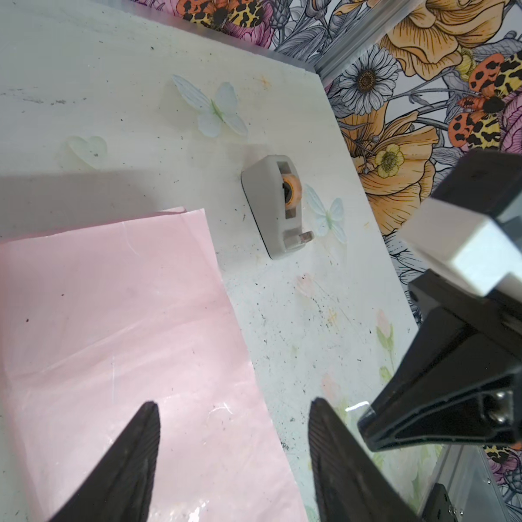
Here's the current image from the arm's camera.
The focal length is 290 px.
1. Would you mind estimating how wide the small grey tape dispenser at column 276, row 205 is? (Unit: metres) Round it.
I'd estimate 0.06 m.
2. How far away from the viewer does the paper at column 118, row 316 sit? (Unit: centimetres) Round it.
Roughly 17 cm from the viewpoint.
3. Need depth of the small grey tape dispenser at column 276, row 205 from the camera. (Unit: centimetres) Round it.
Close to 36 cm.
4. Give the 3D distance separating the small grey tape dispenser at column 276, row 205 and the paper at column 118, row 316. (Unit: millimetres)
I get 237 mm.
